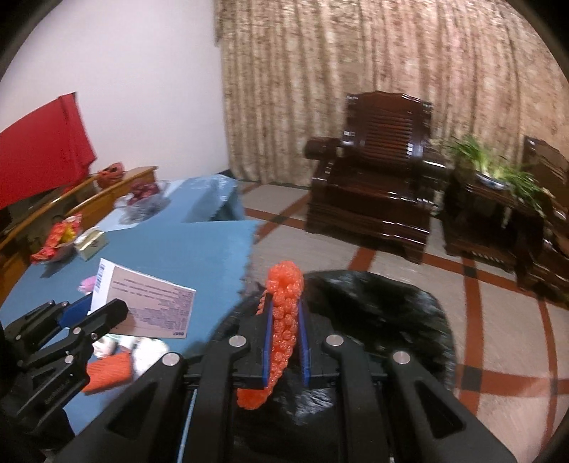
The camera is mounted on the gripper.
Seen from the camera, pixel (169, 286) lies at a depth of 7 inches.
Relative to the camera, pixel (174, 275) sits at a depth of 18 inches.
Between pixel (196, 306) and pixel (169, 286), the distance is 9 inches.
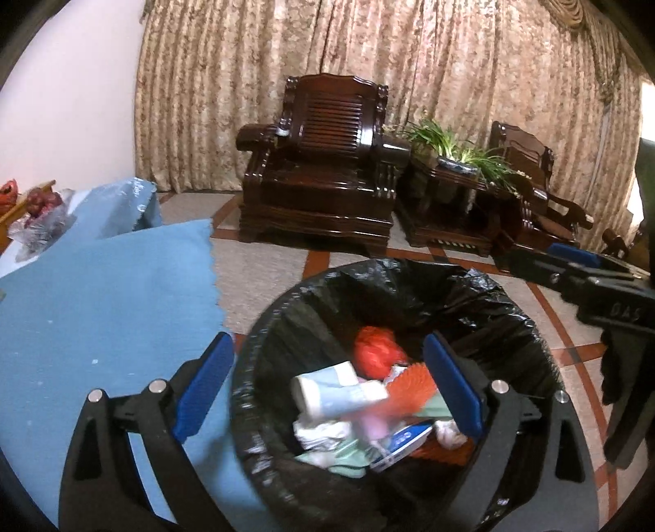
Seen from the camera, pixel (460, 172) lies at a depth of 50 inches.
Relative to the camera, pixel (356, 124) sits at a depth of 59 inches.
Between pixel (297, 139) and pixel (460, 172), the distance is 42 inches.
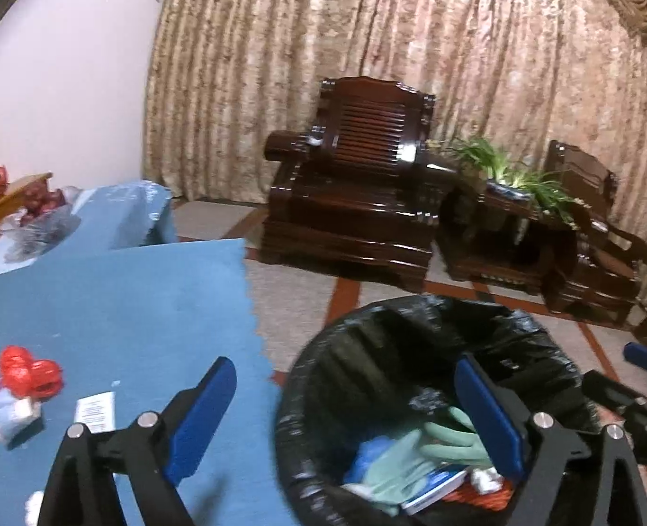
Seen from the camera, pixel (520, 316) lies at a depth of 12 inches.
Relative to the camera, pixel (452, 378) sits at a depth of 14 inches.
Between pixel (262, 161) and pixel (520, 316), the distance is 81 inches.
